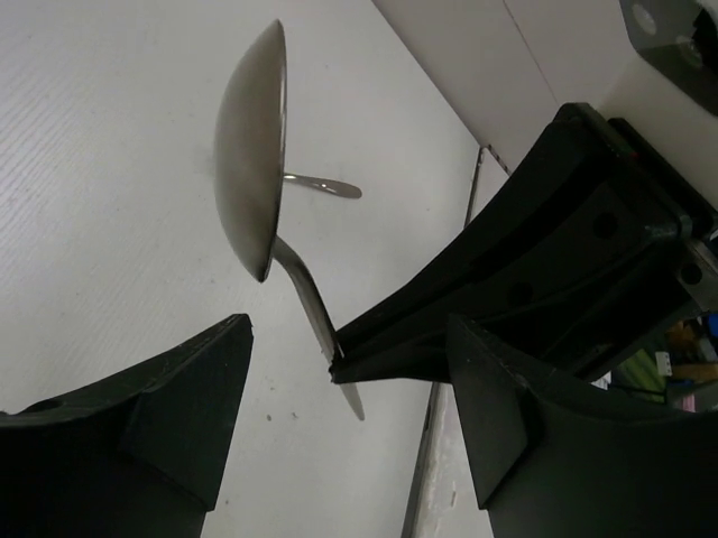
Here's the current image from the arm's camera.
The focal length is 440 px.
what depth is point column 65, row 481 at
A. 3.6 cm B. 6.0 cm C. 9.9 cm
B
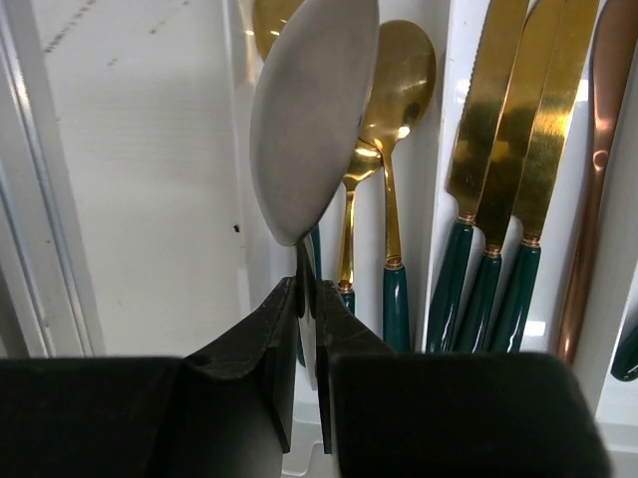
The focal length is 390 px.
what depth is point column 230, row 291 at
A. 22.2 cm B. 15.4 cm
A
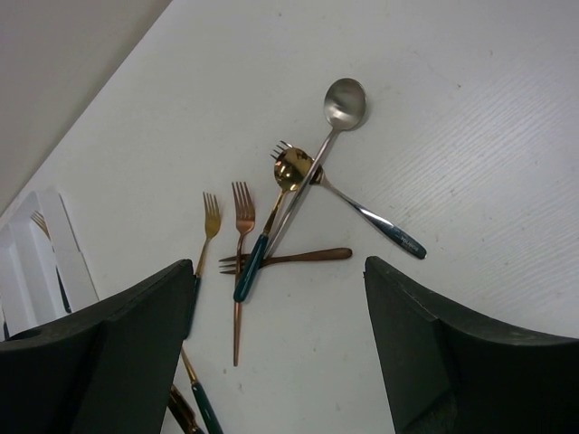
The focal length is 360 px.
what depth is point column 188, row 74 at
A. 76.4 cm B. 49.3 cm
B
